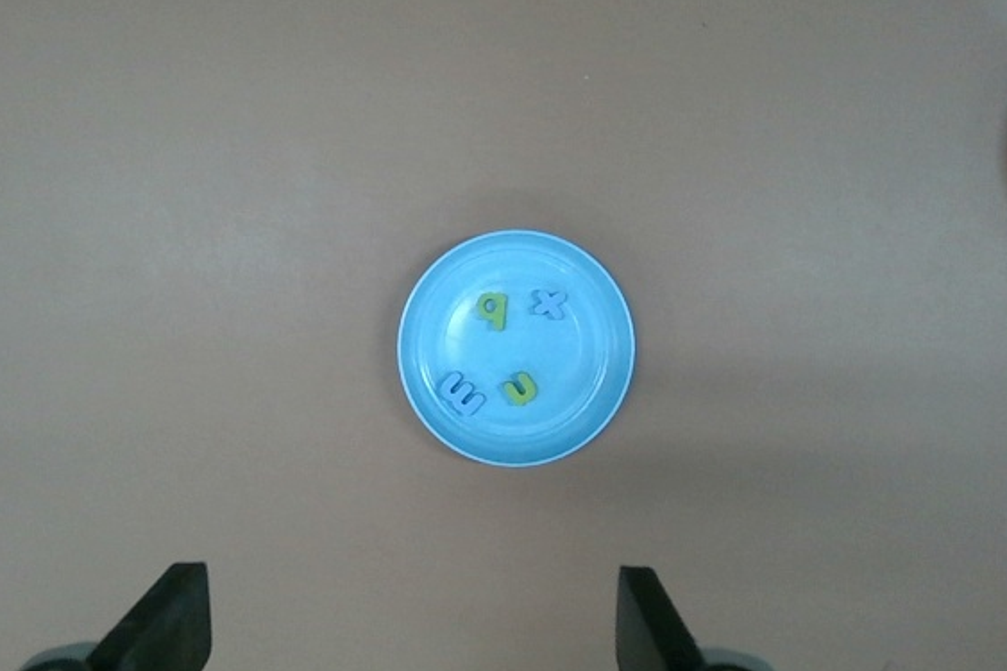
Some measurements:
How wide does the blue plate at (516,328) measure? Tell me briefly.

Around 20.0 cm across.

